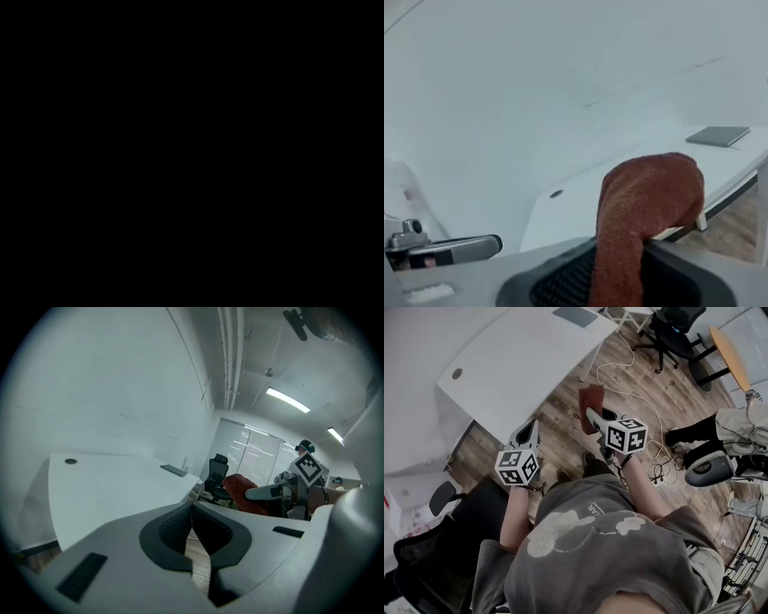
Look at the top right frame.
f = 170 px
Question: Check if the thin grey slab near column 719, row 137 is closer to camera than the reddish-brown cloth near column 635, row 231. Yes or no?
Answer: No

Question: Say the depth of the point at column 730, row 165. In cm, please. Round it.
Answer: About 35cm

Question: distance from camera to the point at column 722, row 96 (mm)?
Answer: About 887mm

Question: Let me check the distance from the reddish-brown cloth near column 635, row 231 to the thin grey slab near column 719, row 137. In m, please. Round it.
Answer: About 0.66m

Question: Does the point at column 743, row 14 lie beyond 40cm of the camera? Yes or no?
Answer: Yes

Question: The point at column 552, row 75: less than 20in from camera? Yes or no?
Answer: No

